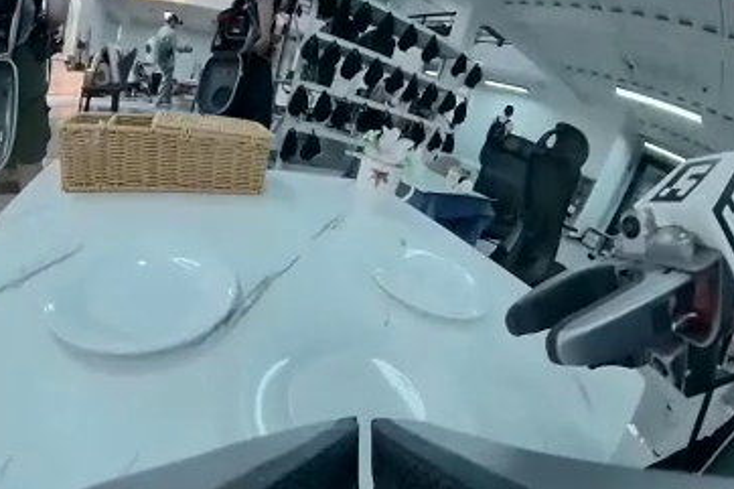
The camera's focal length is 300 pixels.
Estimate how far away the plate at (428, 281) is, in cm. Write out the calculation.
Actual size ≈ 13.7 cm
Opposite edges: (387, 261), (485, 310)
Size in pixels = √((485 - 387)² + (310 - 261)²) = 110 px
Distance from the camera = focal length × actual size / size in pixels = 300 × 13.7 / 110 = 37.4 cm
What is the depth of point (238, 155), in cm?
43.6
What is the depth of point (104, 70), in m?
2.139
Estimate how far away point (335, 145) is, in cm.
287.6
